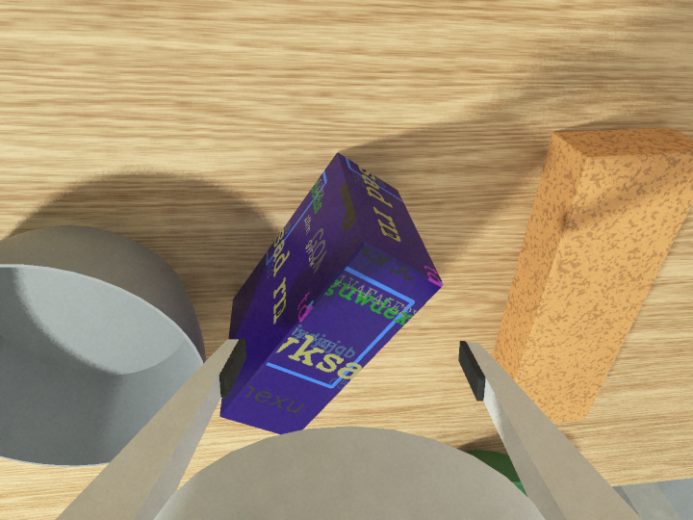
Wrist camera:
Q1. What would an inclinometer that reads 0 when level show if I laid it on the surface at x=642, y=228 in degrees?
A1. 0

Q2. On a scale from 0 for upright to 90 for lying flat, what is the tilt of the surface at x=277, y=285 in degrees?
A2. 0

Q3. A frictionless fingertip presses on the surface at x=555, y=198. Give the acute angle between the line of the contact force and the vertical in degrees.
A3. 90

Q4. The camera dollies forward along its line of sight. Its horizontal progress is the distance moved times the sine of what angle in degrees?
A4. 36

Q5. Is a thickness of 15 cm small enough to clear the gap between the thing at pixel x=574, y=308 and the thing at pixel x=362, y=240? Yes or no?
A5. No

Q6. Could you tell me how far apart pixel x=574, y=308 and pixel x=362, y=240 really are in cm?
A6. 14

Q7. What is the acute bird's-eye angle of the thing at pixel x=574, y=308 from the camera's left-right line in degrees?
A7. 90

